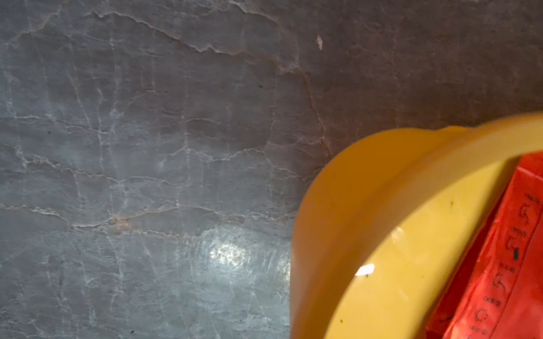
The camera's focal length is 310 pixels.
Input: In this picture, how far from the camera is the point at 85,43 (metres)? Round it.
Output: ~0.16 metres.
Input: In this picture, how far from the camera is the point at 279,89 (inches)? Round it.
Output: ~6 inches.
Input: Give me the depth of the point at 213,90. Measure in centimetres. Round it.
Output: ~16 centimetres.
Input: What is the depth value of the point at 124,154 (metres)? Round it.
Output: ~0.17 metres.
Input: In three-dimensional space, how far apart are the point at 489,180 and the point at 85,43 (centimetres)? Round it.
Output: ~19 centimetres.
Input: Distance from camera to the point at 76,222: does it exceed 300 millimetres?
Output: No.
